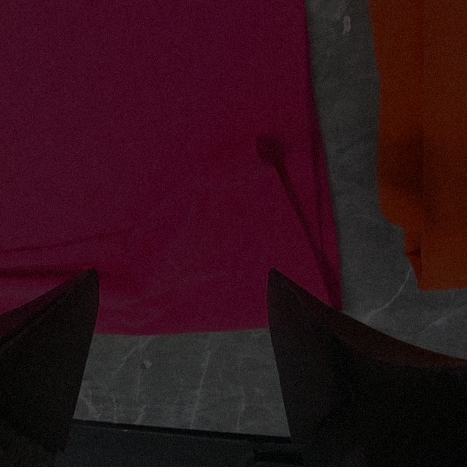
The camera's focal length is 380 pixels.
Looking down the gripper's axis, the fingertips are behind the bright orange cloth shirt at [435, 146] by 43 mm.
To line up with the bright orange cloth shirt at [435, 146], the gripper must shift right.
